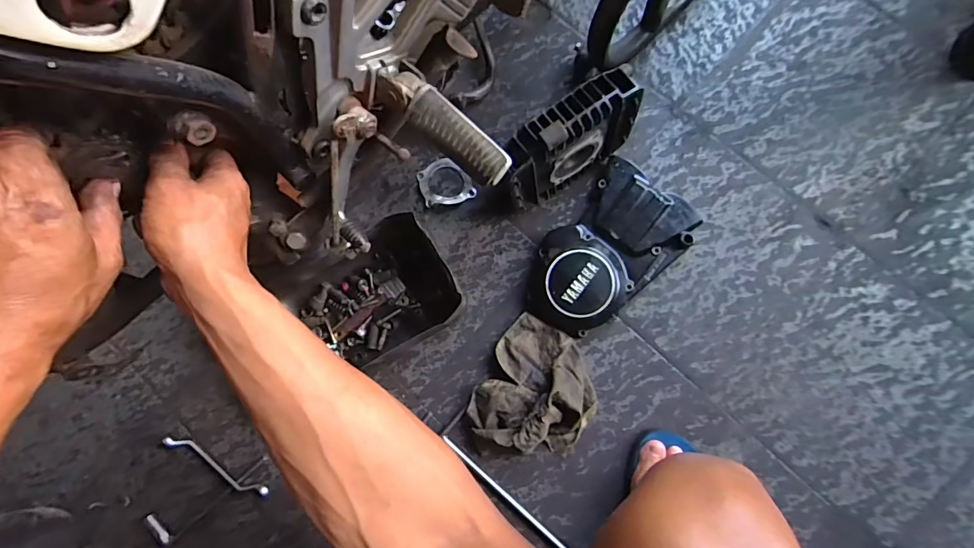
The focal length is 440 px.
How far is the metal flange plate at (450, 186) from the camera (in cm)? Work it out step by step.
Edges: (424, 202), (472, 180)
Physical span ≈ 8.4 cm
Span in pixels = √((472 - 424)² + (202 - 180)²) = 53 px
Distance from the camera = focal length · physical span / span in pixels = 440 · 8.4 / 53 = 69.7 cm
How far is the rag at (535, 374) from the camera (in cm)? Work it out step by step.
Edges: (561, 331), (503, 447)
Physical span ≈ 18.3 cm
Span in pixels = √((561 - 503)² + (447 - 331)²) = 130 px
Distance from the camera = focal length · physical span / span in pixels = 440 · 18.3 / 130 = 61.9 cm
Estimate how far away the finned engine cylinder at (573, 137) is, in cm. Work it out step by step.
Edges: (505, 182), (642, 88)
Physical span ≈ 21.9 cm
Span in pixels = √((642 - 505)² + (182 - 88)²) = 166 px
Distance from the camera = focal length · physical span / span in pixels = 440 · 21.9 / 166 = 58.0 cm
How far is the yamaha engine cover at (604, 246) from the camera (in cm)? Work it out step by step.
Edges: (659, 189), (547, 323)
Physical span ≈ 25.4 cm
Span in pixels = √((659 - 547)² + (323 - 189)²) = 175 px
Distance from the camera = focal length · physical span / span in pixels = 440 · 25.4 / 175 = 63.9 cm
